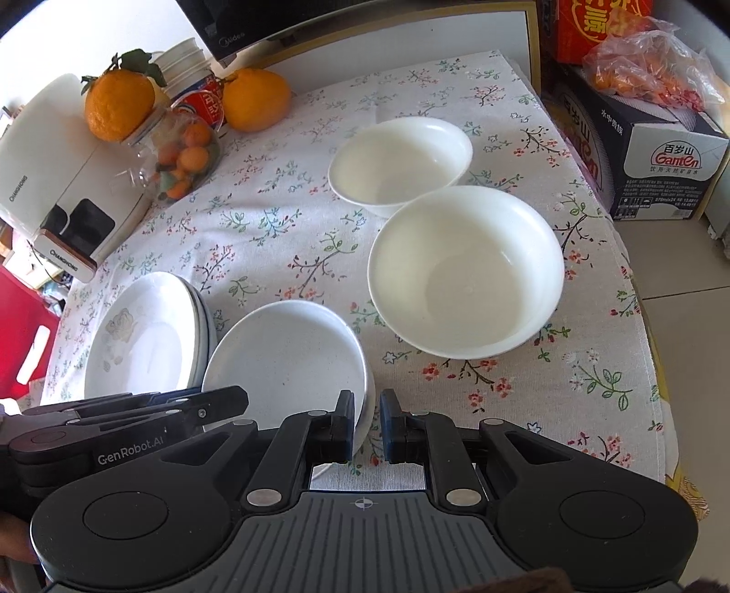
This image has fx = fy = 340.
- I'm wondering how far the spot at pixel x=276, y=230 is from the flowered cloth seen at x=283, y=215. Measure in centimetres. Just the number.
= 1.6
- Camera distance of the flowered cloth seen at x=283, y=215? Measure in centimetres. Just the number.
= 31.2
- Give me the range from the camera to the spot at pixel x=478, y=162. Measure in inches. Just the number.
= 10.8
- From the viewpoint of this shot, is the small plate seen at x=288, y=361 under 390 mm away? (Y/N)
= Y.
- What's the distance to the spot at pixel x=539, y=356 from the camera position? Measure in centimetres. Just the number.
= 19.0
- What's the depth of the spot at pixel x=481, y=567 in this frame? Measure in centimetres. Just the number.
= 3.9
